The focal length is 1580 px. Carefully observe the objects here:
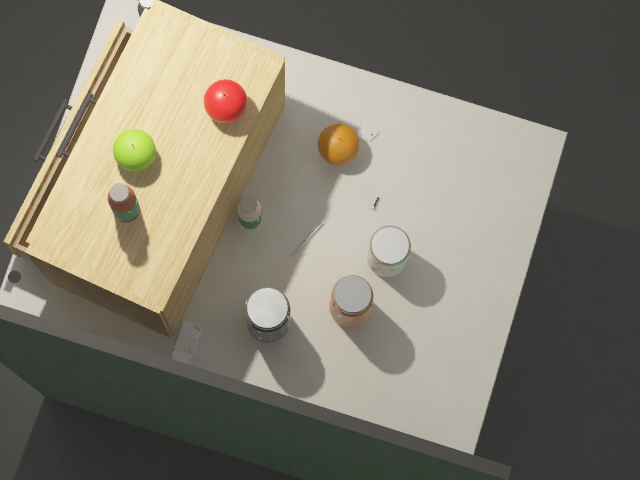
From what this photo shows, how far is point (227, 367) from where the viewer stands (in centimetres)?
287.1

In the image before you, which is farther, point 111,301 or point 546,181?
point 546,181

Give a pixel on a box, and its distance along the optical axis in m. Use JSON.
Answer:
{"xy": [187, 342], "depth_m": 2.808}

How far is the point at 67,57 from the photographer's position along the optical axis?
388.1cm

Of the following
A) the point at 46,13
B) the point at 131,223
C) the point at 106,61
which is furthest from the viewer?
the point at 46,13

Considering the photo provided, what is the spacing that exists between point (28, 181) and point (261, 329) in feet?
4.117

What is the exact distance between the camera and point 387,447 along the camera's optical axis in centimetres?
238.6

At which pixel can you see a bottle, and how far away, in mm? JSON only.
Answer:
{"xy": [123, 202], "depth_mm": 2546}

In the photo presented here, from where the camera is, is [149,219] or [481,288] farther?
[481,288]

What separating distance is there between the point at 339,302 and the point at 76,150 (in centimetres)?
52.3

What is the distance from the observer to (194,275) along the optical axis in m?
2.795

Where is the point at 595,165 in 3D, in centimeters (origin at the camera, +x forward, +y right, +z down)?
(385.1, 67.0, -18.1)

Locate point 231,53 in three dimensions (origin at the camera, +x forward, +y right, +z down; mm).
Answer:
(2712, -152, -319)

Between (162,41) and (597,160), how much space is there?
4.883 feet

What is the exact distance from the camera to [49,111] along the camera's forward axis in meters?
3.851

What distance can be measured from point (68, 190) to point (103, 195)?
0.195ft

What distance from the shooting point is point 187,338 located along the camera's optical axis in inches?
110.60

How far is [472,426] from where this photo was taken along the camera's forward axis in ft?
9.374

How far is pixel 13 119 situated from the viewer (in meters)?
3.845
